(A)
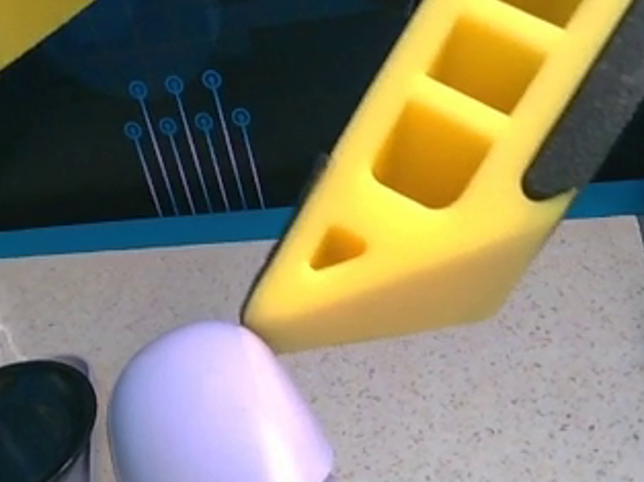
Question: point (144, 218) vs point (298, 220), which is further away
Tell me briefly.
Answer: Point (144, 218) is deeper.

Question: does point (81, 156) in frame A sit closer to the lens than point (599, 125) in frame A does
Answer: No

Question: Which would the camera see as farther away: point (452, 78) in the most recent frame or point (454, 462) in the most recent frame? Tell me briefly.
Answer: I think point (454, 462) in the most recent frame.

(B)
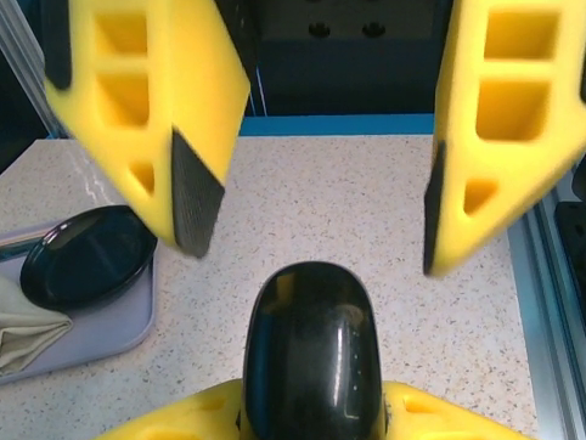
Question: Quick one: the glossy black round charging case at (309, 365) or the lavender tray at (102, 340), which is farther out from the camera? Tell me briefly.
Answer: The lavender tray is the more distant one.

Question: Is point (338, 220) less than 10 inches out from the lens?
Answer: No

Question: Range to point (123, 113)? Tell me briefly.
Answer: Roughly 3.7 inches.

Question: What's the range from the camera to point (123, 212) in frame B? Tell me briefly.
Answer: Somewhere near 22.0 inches.

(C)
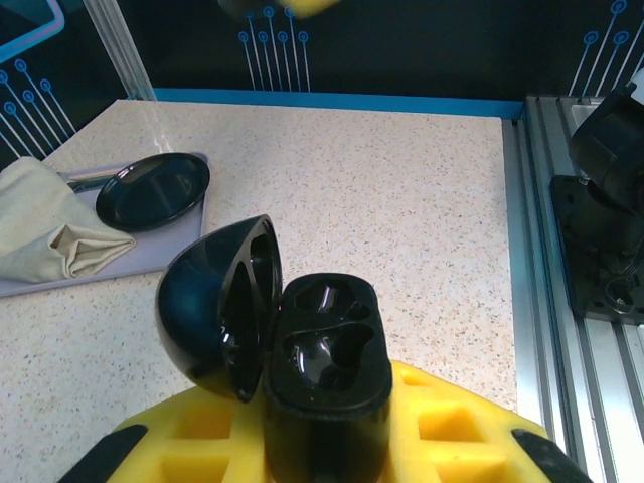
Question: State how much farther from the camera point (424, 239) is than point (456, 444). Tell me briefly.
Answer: Just about 14.4 inches.

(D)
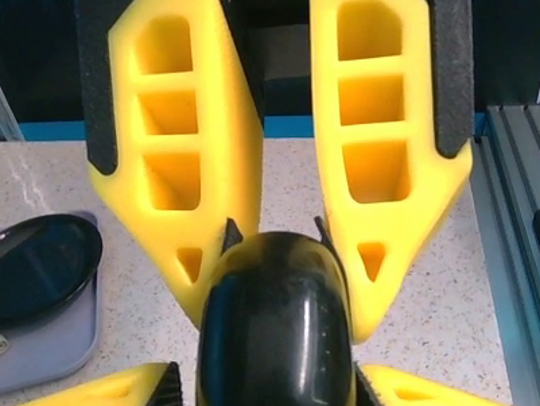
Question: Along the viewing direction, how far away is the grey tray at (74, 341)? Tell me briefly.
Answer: The depth is 18.2 inches.

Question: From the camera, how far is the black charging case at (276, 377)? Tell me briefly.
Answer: 2.4 inches, roughly.

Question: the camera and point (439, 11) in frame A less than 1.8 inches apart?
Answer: No

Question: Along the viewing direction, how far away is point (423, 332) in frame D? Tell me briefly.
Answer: I'd estimate 17.1 inches.

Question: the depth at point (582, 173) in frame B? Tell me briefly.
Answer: Somewhere near 13.9 inches.

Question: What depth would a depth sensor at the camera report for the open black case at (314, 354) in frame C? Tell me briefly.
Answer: Around 2.8 inches.

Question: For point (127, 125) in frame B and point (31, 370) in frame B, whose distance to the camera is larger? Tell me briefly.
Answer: It would be point (31, 370) in frame B.

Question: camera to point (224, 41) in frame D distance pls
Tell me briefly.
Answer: The camera is 3.8 inches from point (224, 41) in frame D.

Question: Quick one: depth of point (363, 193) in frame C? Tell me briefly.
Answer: Its depth is about 19.5 inches.

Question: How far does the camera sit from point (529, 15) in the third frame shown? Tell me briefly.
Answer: It's about 21.4 inches away.

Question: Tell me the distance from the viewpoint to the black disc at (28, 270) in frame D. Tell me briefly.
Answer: It's about 20.6 inches away.

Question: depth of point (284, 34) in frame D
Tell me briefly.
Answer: Depth: 5.3 inches.

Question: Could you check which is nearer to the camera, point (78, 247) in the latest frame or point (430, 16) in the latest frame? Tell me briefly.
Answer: Point (430, 16) in the latest frame sits closer.

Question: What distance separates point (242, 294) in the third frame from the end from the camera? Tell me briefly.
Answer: About 18.6 inches.

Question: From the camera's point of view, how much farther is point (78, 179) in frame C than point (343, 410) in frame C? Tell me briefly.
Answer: Approximately 20.0 inches.

